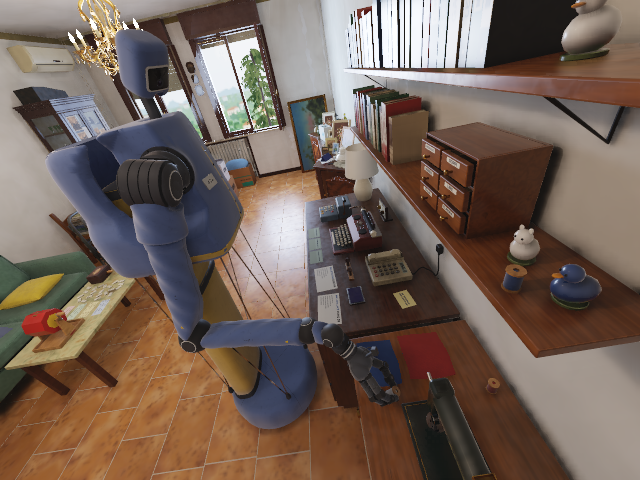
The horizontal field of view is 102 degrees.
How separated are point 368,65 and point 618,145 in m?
1.043

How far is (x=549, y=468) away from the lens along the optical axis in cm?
69.0

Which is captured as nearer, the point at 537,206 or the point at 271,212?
the point at 537,206

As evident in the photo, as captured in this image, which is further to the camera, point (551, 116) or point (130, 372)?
point (130, 372)

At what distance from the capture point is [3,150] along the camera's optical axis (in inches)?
114.85

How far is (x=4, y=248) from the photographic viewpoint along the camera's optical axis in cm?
276.3

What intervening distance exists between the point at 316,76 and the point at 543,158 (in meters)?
4.829

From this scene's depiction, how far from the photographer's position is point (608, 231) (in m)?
0.479

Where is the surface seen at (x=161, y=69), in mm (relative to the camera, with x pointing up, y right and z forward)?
(487, -453, 747)

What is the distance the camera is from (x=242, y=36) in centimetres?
430.2

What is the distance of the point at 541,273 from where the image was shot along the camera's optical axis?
0.520 metres

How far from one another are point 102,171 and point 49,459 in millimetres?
2017

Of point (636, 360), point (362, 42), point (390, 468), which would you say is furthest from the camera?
point (362, 42)

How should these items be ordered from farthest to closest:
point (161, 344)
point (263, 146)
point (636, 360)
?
point (263, 146), point (161, 344), point (636, 360)

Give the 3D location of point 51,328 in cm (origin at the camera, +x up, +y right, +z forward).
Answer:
(-60.1, -182.3, 177.6)

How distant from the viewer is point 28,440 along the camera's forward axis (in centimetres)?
177.8

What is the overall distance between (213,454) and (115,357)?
1.358 meters

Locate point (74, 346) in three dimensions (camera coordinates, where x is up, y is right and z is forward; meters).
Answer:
(-0.726, -1.675, 1.785)

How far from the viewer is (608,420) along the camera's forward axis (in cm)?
54.9

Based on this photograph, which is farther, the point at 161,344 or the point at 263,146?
the point at 263,146

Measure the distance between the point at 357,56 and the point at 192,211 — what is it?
3.911ft

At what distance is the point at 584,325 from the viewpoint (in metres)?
0.420

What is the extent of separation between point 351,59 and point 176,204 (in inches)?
55.31
